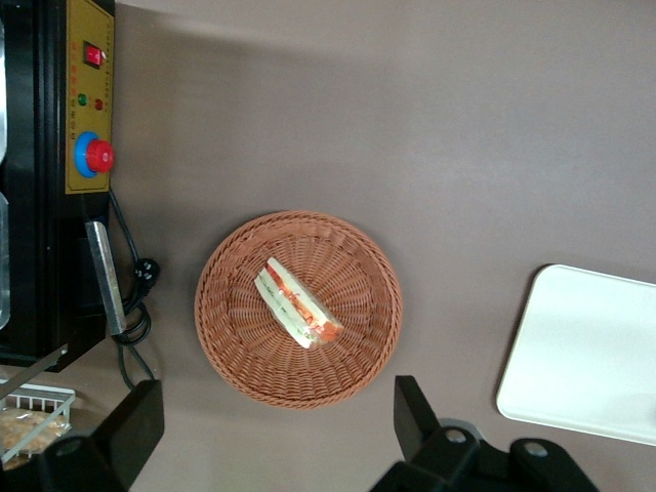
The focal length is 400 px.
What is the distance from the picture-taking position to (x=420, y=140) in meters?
0.576

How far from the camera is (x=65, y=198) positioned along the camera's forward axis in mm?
478

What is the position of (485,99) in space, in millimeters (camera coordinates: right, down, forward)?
(221, -217, 566)

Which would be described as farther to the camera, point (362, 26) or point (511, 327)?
point (511, 327)

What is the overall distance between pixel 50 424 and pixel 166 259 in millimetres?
311

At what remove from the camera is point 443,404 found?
2.144 feet

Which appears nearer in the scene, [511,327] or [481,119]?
[481,119]

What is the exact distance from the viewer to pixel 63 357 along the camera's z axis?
1.673 feet

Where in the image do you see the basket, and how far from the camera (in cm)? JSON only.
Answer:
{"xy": [230, 338], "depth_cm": 60.5}

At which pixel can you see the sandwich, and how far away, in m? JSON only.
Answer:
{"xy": [294, 302], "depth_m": 0.522}

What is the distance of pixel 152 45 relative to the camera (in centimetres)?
55.1

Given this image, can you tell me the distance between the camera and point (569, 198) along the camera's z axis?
1.943ft

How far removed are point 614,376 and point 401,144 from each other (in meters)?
0.513

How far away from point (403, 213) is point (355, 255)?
0.096 m

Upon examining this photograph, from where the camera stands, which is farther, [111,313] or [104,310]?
[104,310]

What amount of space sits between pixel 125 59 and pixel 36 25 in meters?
0.145

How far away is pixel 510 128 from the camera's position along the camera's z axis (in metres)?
0.574

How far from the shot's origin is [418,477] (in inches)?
3.30

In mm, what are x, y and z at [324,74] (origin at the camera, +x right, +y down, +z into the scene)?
(-9, -250, 559)
